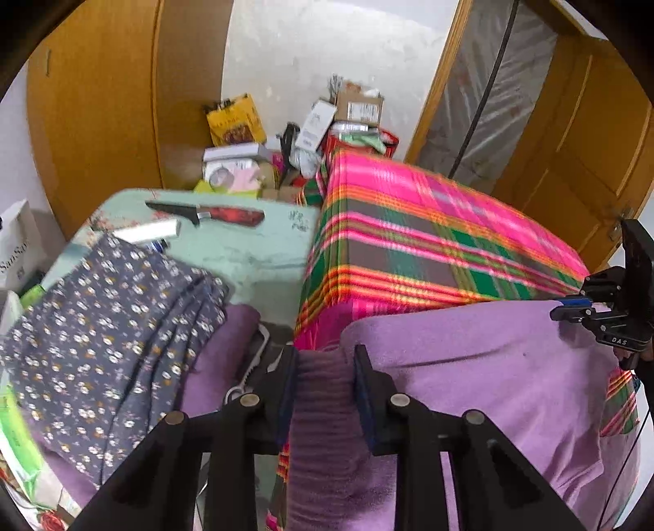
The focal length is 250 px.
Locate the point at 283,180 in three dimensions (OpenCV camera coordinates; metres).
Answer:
(-0.202, -0.518, 1.135)

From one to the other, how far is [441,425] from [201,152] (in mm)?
1177

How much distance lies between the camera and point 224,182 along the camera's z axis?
84.4 cm

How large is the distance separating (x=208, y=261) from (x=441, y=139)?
153.7 cm

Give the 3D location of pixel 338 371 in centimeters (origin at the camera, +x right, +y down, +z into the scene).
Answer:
(0.7, 4.2, 11.9)

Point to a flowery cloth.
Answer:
(102, 327)

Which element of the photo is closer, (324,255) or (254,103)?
(324,255)

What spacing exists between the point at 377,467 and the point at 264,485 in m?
0.150

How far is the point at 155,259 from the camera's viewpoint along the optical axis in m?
0.229

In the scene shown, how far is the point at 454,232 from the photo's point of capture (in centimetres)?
28.0

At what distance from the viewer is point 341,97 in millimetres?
807

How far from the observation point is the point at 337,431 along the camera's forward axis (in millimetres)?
104

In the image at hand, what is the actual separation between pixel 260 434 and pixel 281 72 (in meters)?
1.242

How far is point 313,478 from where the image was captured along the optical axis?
0.092m

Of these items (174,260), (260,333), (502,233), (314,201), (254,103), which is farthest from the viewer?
(254,103)

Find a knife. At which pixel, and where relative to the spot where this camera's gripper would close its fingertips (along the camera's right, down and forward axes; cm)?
(209, 213), offset (-19.7, -16.0, 25.2)

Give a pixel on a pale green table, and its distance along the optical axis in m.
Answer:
(245, 253), 0.355 m

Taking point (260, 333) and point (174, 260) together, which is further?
point (260, 333)

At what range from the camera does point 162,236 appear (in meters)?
0.332

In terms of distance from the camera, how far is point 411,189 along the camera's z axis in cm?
32.9
